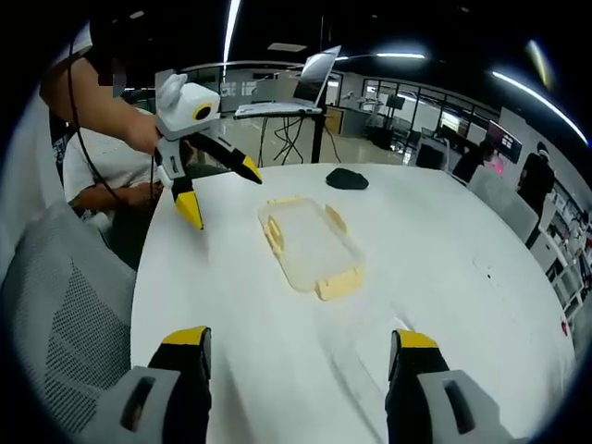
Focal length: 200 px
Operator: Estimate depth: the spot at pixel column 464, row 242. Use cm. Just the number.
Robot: 32.6
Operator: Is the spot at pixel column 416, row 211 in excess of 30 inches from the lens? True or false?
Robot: false
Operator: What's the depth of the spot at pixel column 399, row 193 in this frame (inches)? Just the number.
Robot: 17.7
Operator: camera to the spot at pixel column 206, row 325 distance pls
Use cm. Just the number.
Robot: 17.6
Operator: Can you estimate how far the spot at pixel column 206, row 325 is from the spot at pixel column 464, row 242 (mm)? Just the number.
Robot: 511
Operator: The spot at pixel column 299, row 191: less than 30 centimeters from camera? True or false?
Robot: false
